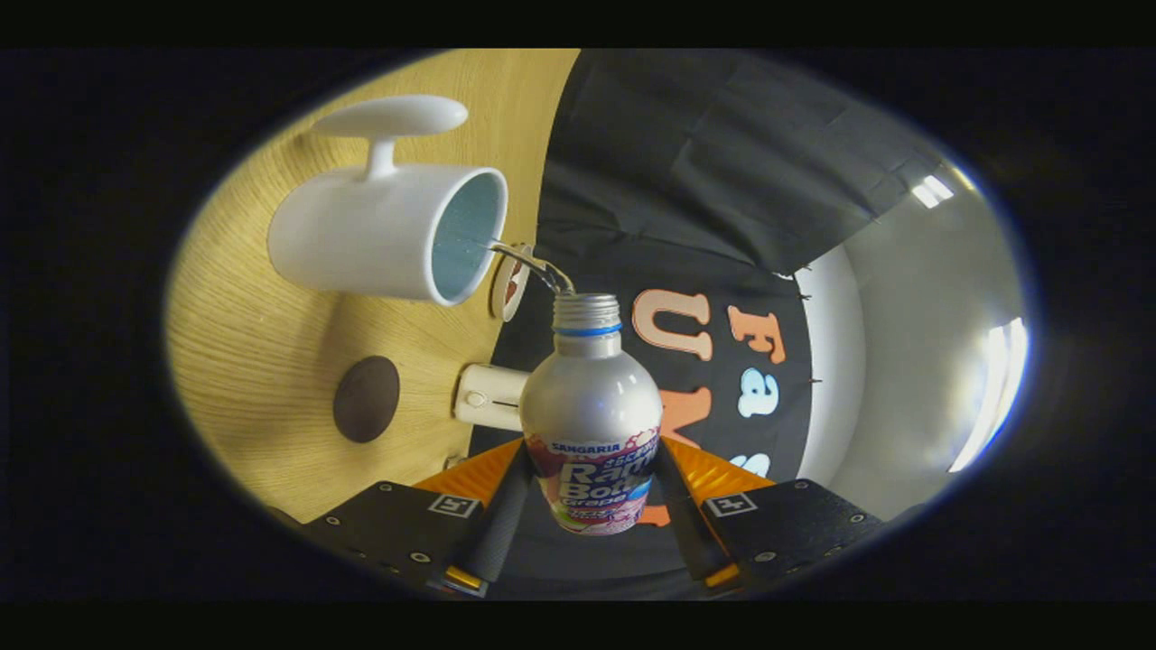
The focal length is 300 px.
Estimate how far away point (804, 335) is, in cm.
97.5
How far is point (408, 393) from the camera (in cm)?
28.2
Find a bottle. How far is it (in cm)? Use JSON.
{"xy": [591, 400], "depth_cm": 10.5}
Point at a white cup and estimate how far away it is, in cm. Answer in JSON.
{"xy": [383, 231], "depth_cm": 5.1}
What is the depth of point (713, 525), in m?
0.06
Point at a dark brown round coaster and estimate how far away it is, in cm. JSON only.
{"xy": [371, 385], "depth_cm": 19.5}
